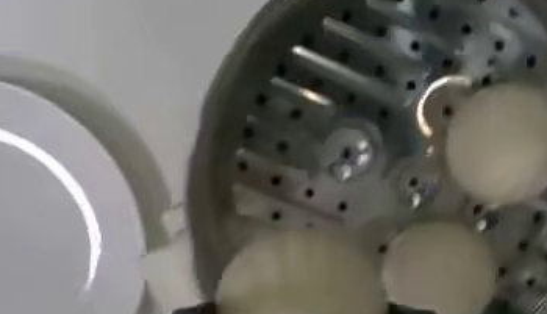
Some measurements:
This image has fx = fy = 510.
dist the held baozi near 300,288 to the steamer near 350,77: 16.2 centimeters
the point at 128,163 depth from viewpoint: 48.6 centimeters
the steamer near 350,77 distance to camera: 33.7 centimeters
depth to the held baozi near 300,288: 22.5 centimeters
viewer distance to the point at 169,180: 49.0 centimeters
